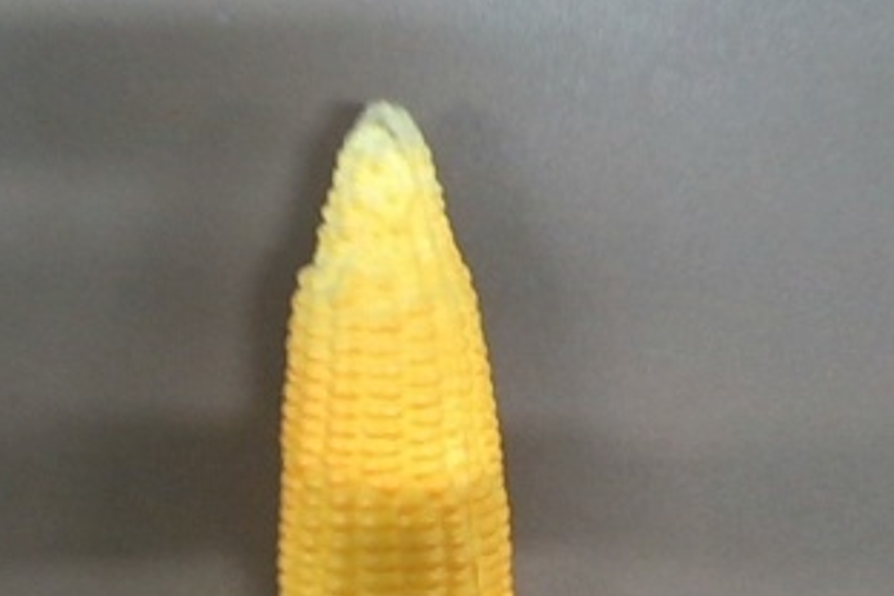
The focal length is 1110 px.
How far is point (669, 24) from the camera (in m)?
0.224
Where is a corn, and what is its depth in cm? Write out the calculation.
Position in the image: (393, 563)
Edges: (282, 547), (508, 547)
Size in the image = 508 − 282 = 226 px
Actual size ≈ 4.4 cm
Depth = focal length × actual size ÷ size in the image = 1110 × 4.4 ÷ 226 = 21.6 cm
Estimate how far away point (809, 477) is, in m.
0.249
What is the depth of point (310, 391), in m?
0.208
